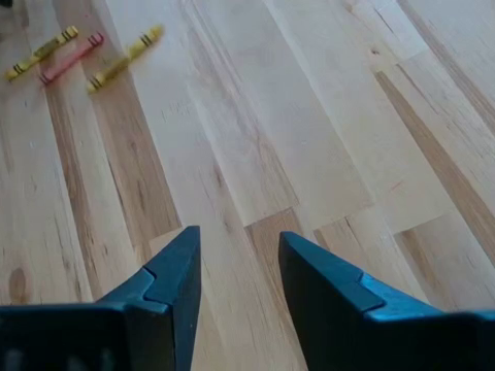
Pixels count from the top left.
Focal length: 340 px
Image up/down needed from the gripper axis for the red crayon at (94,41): up
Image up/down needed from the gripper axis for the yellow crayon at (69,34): up
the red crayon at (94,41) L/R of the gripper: left
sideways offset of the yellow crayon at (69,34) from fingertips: left by 0.161 m
